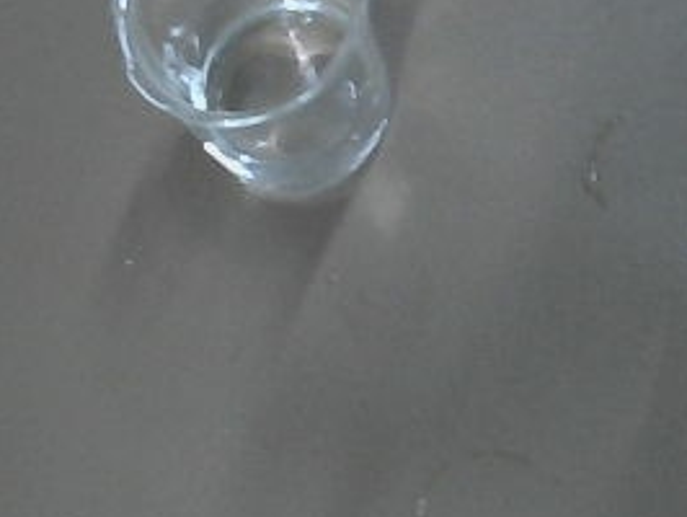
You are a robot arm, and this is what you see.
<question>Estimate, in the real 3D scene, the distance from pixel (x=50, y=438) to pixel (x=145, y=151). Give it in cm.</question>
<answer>7.2 cm</answer>
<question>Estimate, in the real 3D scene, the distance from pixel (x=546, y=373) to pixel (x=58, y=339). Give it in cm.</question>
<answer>11.5 cm</answer>
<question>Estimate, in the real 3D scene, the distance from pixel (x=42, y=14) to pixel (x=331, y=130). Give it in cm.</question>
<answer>8.1 cm</answer>
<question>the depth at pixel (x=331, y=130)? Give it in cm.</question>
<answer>27.8 cm</answer>
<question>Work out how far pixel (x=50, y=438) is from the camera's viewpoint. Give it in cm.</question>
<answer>27.9 cm</answer>
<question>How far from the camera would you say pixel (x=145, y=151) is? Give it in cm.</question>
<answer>28.8 cm</answer>
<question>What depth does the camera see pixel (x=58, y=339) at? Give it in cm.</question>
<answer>28.3 cm</answer>
